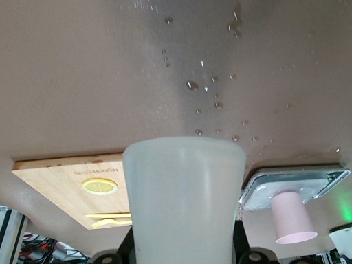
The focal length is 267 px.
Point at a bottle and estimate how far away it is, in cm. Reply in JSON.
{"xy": [183, 210], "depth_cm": 11.2}
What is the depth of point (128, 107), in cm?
33.1
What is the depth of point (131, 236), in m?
0.14
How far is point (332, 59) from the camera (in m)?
0.30
